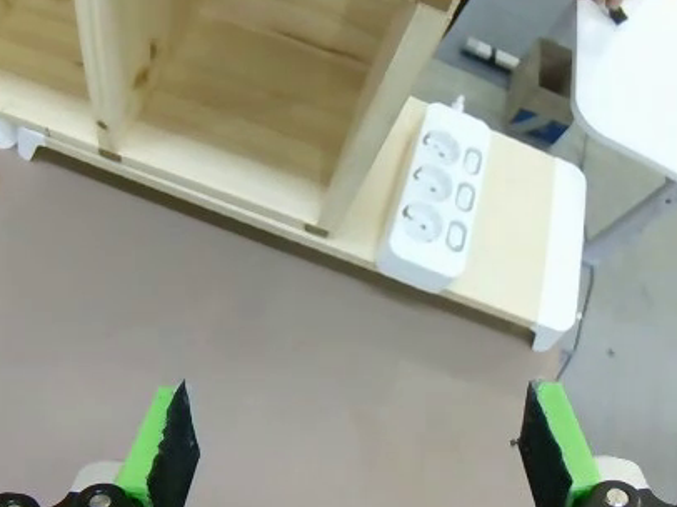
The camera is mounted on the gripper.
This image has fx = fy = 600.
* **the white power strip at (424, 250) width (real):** 0.069 m
